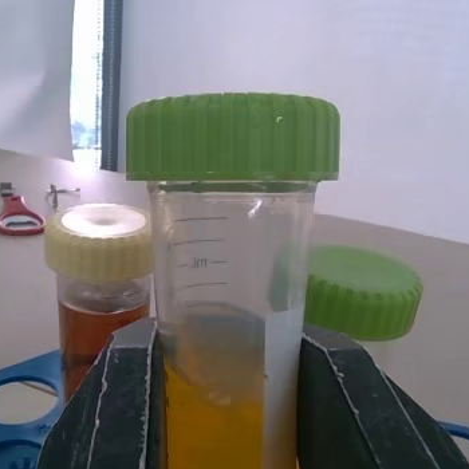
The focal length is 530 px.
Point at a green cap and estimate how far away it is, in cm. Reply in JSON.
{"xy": [212, 137], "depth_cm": 7.2}
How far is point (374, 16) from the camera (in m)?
0.73
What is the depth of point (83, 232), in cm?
15.1
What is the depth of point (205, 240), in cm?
7.9
